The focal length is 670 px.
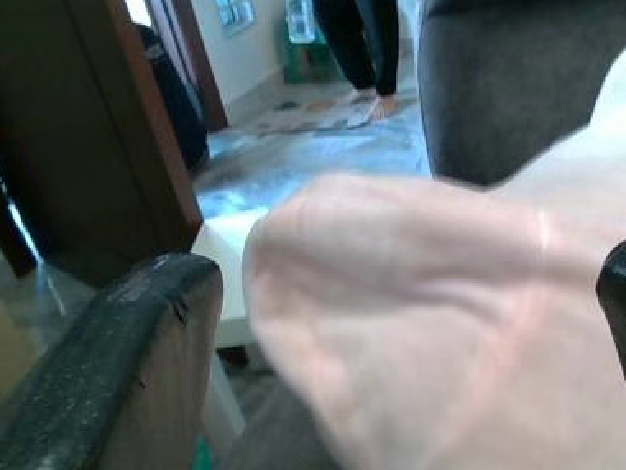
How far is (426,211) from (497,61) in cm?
37.9

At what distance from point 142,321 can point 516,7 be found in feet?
1.892

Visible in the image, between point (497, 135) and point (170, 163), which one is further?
point (170, 163)

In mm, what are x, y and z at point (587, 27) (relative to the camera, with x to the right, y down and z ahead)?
(232, -176, 541)

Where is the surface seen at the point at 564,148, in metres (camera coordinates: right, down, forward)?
(0.123, -0.043, 0.316)

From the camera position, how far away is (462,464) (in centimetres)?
21.9

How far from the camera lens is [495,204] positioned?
0.247 meters

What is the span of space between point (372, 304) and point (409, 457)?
0.058 m

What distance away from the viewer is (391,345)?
24.6 centimetres

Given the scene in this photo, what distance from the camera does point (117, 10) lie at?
106.6 centimetres

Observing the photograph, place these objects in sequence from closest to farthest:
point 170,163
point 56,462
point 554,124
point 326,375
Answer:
point 56,462 → point 326,375 → point 554,124 → point 170,163

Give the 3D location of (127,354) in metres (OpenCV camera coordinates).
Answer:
(-0.019, 0.012, 0.070)

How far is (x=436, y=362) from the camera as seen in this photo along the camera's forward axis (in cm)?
23.4

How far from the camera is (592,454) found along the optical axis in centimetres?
20.5

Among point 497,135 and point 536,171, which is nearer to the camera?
point 536,171

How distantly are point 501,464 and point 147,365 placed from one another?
173 mm

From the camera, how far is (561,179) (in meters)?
0.280

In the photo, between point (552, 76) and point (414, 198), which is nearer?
point (414, 198)

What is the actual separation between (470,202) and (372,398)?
8.2 cm

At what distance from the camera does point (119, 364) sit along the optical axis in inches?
2.71

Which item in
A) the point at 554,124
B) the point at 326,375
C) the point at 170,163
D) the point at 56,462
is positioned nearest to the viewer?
the point at 56,462

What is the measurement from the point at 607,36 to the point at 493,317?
0.403 metres

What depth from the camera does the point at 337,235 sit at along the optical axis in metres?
0.259
